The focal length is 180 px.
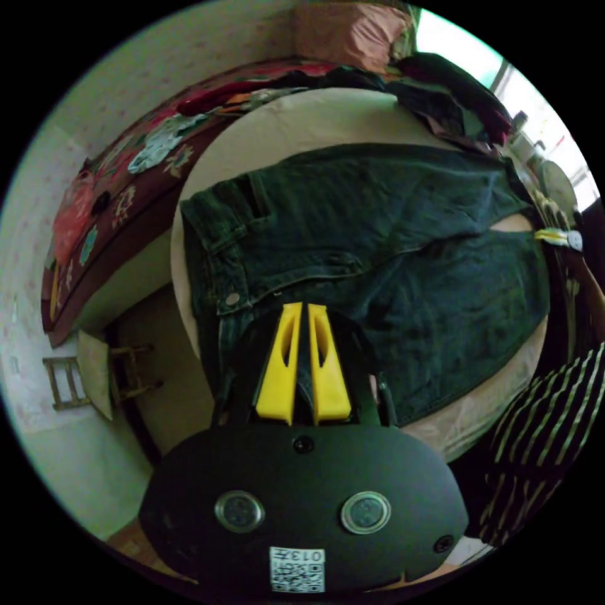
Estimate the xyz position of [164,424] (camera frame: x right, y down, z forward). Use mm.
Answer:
(-1467, 1227, 1260)

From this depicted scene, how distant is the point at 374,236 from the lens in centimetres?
29.7

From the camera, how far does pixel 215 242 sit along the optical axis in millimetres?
293

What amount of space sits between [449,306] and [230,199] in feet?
1.584

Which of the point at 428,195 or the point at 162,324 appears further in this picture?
the point at 162,324

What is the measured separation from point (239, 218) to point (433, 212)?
40.6 centimetres

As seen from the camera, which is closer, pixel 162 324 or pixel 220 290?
pixel 220 290

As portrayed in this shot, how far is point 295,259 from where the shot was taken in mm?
291

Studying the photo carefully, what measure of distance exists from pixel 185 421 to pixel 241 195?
1.895m

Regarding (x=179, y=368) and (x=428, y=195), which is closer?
(x=428, y=195)

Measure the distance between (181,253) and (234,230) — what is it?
5.74 inches

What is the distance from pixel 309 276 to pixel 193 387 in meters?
1.609

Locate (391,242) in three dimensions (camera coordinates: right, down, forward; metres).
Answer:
(0.155, -0.114, 0.282)

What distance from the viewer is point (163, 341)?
1356 millimetres

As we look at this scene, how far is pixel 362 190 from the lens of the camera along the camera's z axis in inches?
12.22

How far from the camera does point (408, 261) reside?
29.4 centimetres

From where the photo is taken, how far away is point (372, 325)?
28.3cm

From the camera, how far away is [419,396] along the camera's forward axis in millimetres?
263

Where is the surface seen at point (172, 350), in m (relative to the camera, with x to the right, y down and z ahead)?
(-1.211, 0.393, 1.343)

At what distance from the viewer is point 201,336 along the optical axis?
29.6 cm

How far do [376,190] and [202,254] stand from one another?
1.244 feet
